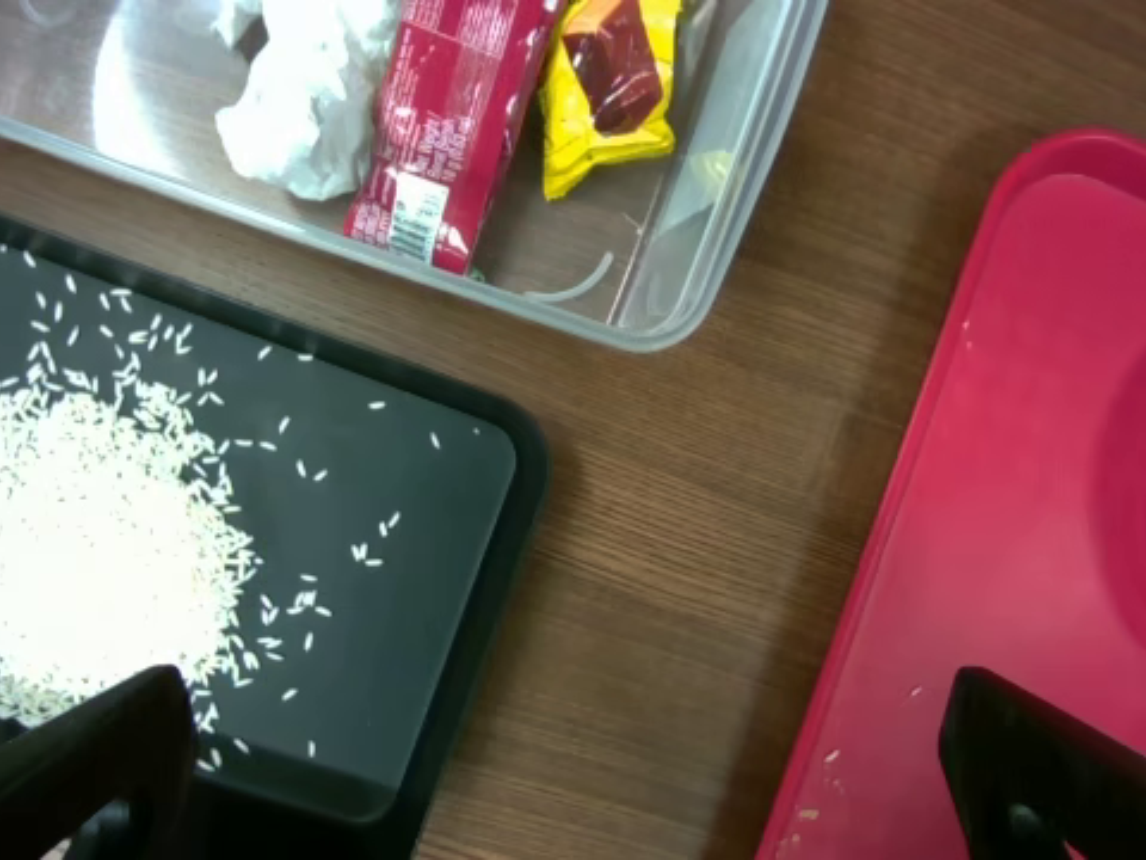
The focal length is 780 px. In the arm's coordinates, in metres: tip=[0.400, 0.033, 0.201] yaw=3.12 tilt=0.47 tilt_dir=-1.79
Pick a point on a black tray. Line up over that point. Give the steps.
Black tray: at (290, 803)
Going straight down, the gripper lands at: (519, 520)
Error right in the image ≈ -0.087 m
Error up in the image ≈ -0.109 m
Image right, in the arm's axes = (cos(yaw), sin(yaw)) = (cos(3.12), sin(3.12)) = (-1.000, 0.022)
Image up, in the arm's axes = (-sin(yaw), cos(yaw)) = (-0.022, -1.000)
Move = error right · image right + error up · image up = -0.087 · (-1.000, 0.022) + (-0.109) · (-0.022, -1.000) = (0.089, 0.107) m
Goal = tip + move = (0.400, 0.033) + (0.089, 0.107) = (0.489, 0.140) m
Length of the move = √(0.089² + 0.107²) = 0.139 m
Lined up already (within 0.02 m)? 0.139 ≥ 0.02, so no
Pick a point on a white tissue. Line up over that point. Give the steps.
White tissue: at (294, 130)
Going straight down, the gripper lands at: (519, 520)
Error right in the image ≈ -0.073 m
Error up in the image ≈ 0.126 m
Image right, in the arm's axes = (cos(yaw), sin(yaw)) = (cos(3.12), sin(3.12)) = (-1.000, 0.022)
Image up, in the arm's axes = (-sin(yaw), cos(yaw)) = (-0.022, -1.000)
Move = error right · image right + error up · image up = -0.073 · (-1.000, 0.022) + 0.126 · (-0.022, -1.000) = (0.070, -0.128) m
Goal = tip + move = (0.400, 0.033) + (0.070, -0.128) = (0.470, -0.095) m
Length of the move = √(0.070² + (-0.128)²) = 0.146 m
Lined up already (within 0.02 m)? 0.146 ≥ 0.02, so no
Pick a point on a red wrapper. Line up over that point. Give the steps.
Red wrapper: at (469, 51)
Going straight down, the gripper lands at: (519, 520)
Error right in the image ≈ -0.019 m
Error up in the image ≈ 0.157 m
Image right, in the arm's axes = (cos(yaw), sin(yaw)) = (cos(3.12), sin(3.12)) = (-1.000, 0.022)
Image up, in the arm's axes = (-sin(yaw), cos(yaw)) = (-0.022, -1.000)
Move = error right · image right + error up · image up = -0.019 · (-1.000, 0.022) + 0.157 · (-0.022, -1.000) = (0.016, -0.157) m
Goal = tip + move = (0.400, 0.033) + (0.016, -0.157) = (0.416, -0.124) m
Length of the move = √(0.016² + (-0.157)²) = 0.158 m
Lined up already (within 0.02 m)? 0.158 ≥ 0.02, so no
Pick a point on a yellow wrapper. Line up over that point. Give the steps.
Yellow wrapper: at (607, 91)
Going straight down, the gripper lands at: (519, 520)
Error right in the image ≈ 0.027 m
Error up in the image ≈ 0.151 m
Image right, in the arm's axes = (cos(yaw), sin(yaw)) = (cos(3.12), sin(3.12)) = (-1.000, 0.022)
Image up, in the arm's axes = (-sin(yaw), cos(yaw)) = (-0.022, -1.000)
Move = error right · image right + error up · image up = 0.027 · (-1.000, 0.022) + 0.151 · (-0.022, -1.000) = (-0.030, -0.150) m
Goal = tip + move = (0.400, 0.033) + (-0.030, -0.150) = (0.370, -0.117) m
Length of the move = √((-0.030)² + (-0.150)²) = 0.153 m
Lined up already (within 0.02 m)? 0.153 ≥ 0.02, so no
